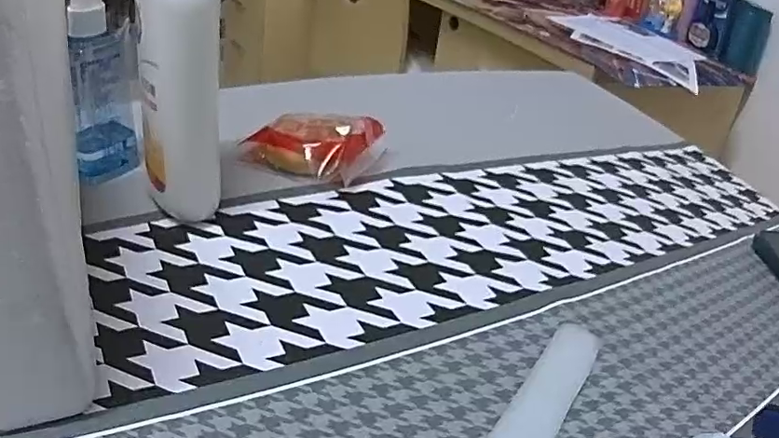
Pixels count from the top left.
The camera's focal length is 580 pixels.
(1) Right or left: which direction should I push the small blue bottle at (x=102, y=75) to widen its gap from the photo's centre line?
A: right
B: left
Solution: B
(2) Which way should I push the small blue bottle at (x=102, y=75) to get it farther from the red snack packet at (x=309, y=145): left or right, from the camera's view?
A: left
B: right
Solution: A
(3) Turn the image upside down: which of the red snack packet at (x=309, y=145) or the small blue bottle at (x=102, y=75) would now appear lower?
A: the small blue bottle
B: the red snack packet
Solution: A
